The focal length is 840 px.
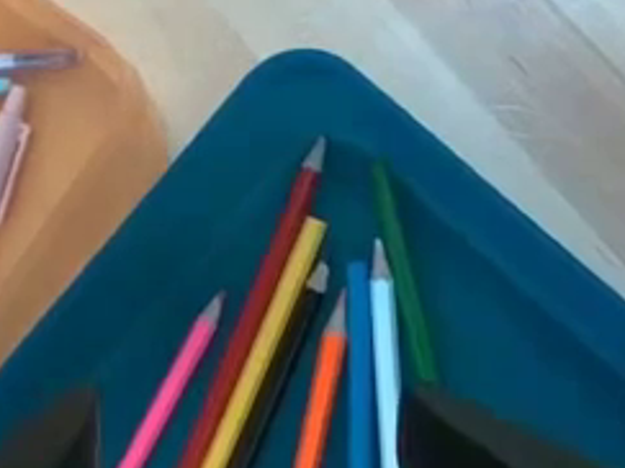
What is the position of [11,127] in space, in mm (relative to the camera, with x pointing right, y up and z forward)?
(-108, 39, 288)

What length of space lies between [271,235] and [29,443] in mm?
200

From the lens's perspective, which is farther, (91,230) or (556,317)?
(91,230)

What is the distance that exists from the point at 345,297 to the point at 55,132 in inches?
4.69

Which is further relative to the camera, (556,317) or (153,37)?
(153,37)

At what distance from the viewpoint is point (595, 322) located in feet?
0.812

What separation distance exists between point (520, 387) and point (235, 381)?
0.089m

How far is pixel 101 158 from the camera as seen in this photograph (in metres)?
0.289

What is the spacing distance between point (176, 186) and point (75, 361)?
0.269ft

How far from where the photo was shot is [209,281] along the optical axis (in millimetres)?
283

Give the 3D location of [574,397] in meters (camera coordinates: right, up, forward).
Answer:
(0.078, -0.050, 0.269)

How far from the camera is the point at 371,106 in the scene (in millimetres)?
224

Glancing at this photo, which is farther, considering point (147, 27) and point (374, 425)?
point (147, 27)

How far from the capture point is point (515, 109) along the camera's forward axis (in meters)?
0.277

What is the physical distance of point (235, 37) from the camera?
288mm

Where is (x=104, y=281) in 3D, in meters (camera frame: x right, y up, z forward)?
(-0.062, -0.014, 0.241)

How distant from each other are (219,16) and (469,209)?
0.110 m

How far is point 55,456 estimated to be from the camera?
7.8cm

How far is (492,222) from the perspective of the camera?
23.4 cm

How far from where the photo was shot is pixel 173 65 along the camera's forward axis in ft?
0.953

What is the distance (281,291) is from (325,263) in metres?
0.017
